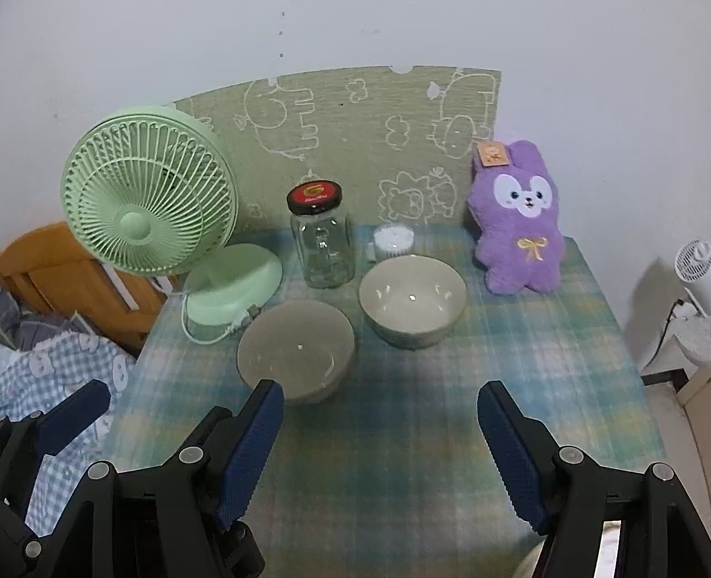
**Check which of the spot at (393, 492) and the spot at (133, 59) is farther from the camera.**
spot at (133, 59)

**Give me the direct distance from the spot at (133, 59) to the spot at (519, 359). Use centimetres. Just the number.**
72.5

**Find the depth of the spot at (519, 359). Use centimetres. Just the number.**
37.8

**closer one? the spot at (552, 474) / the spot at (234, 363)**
spot at (552, 474)

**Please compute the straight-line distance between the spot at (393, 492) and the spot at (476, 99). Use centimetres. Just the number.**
50.5

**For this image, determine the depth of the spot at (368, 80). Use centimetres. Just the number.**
41.2

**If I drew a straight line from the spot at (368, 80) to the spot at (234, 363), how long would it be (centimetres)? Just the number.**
42.3

